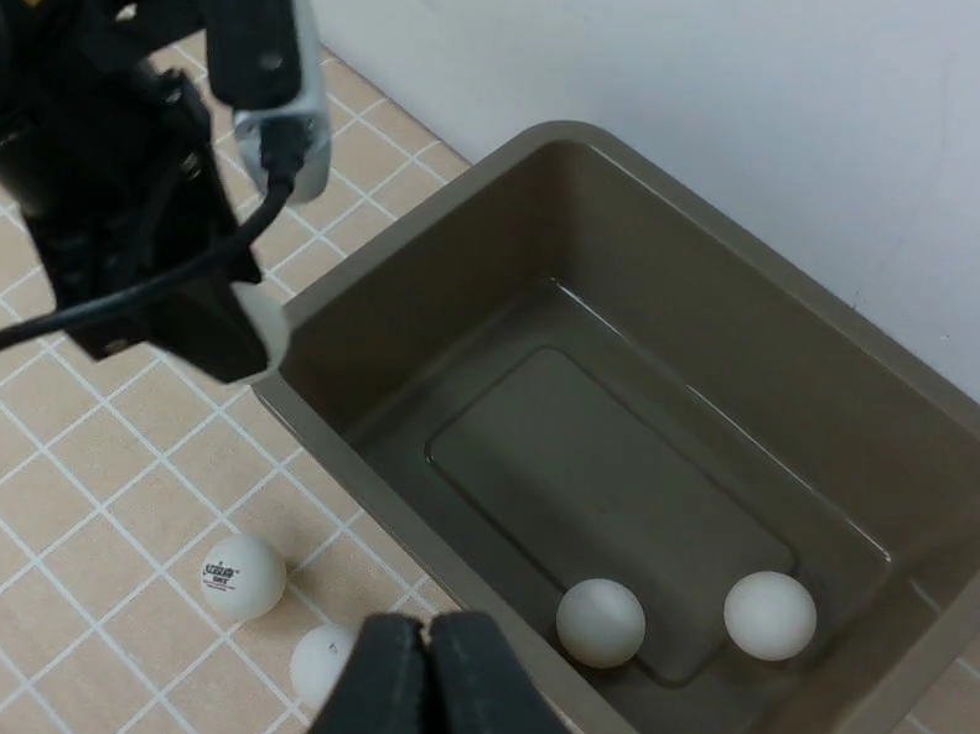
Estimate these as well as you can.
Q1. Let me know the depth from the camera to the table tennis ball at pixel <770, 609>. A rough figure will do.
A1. roughly 50 centimeters

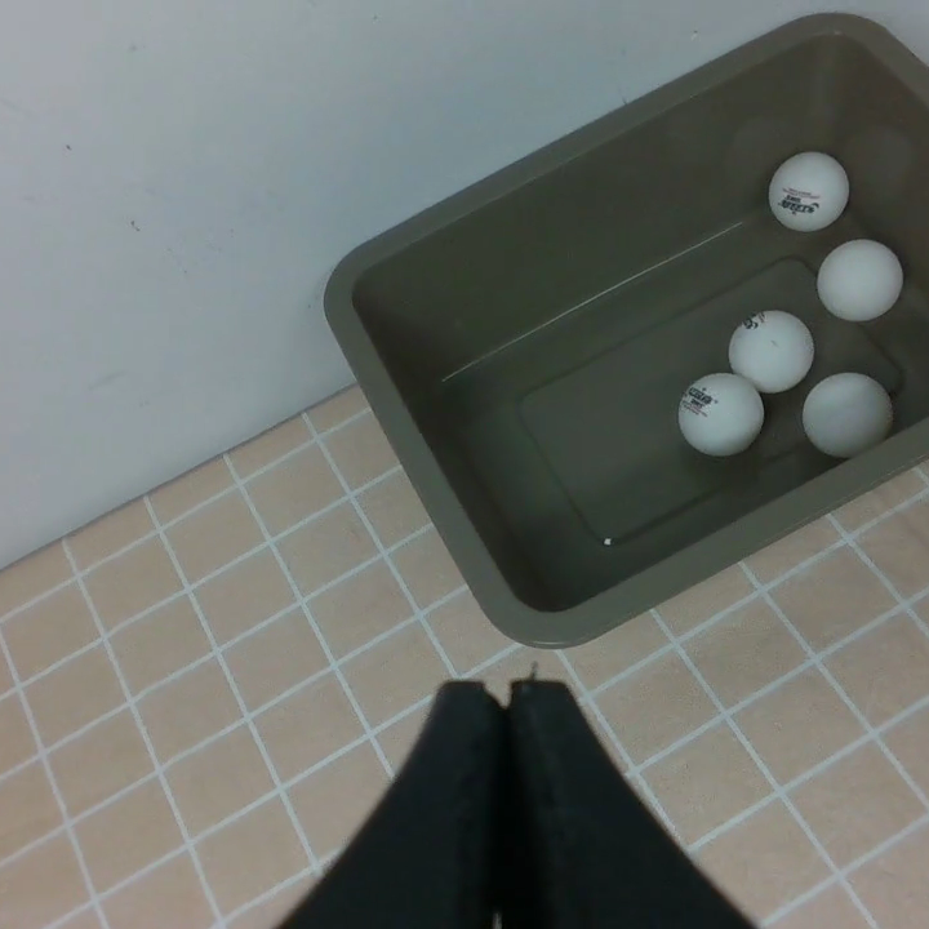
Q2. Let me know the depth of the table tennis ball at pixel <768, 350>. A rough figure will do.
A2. roughly 56 centimeters

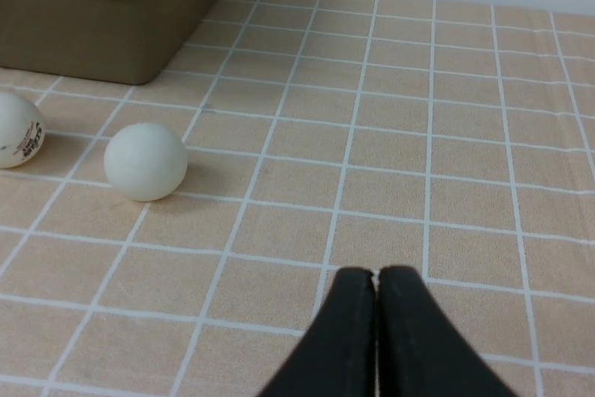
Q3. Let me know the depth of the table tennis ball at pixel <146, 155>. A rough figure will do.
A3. roughly 33 centimeters

